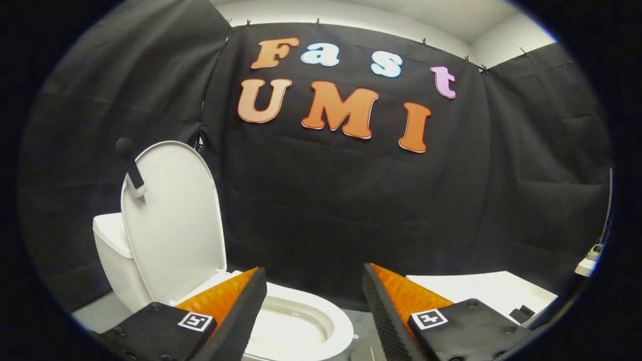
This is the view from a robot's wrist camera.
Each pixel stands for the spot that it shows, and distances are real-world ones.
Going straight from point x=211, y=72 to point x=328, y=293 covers 1863 mm.
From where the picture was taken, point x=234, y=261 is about 1173 mm away.
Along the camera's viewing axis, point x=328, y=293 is 1077 mm out.
